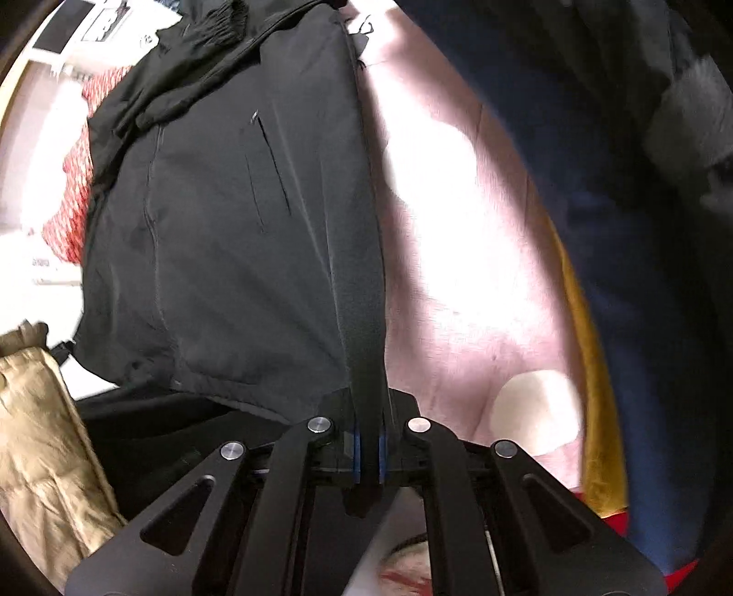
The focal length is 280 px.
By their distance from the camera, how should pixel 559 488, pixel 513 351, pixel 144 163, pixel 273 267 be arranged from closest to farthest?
pixel 559 488
pixel 513 351
pixel 273 267
pixel 144 163

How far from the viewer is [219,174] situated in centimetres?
20.7

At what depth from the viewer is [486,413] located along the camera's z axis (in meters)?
0.138

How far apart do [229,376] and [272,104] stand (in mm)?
225

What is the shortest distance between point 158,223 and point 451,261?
29.0 centimetres

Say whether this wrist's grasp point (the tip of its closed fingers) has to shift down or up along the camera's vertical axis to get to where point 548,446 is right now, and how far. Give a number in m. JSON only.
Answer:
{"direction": "down", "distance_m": 0.050}

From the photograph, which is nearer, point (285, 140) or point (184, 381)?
point (285, 140)

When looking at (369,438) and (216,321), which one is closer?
(369,438)

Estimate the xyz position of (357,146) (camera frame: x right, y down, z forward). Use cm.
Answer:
(-0.4, -8.2, 13.7)

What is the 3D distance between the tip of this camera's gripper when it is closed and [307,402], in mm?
78

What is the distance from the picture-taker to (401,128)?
15.0cm

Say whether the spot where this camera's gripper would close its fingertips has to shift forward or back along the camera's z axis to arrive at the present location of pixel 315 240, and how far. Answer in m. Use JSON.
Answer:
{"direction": "forward", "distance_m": 0.041}

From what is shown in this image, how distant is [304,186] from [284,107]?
0.078 meters

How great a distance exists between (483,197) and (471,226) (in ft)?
0.058

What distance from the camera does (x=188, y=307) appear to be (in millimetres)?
219

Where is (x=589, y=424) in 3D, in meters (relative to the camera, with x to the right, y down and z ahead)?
(0.130, 0.073, 0.113)

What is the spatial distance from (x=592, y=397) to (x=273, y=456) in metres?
0.159

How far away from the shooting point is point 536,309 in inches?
5.06

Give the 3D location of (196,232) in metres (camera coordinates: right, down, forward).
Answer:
(-0.150, -0.059, 0.215)

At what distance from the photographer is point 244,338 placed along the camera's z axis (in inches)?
7.82

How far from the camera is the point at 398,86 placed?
14.9 centimetres

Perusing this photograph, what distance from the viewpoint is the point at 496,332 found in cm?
13.7

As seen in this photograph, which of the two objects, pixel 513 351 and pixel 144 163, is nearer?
pixel 513 351

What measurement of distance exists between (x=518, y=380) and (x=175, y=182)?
339mm

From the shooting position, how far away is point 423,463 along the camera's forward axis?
6.9 centimetres

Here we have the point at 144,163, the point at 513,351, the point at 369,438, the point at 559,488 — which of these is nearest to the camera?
the point at 559,488

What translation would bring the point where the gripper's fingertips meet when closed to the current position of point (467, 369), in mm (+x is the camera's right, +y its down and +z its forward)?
(54, 1, 13)
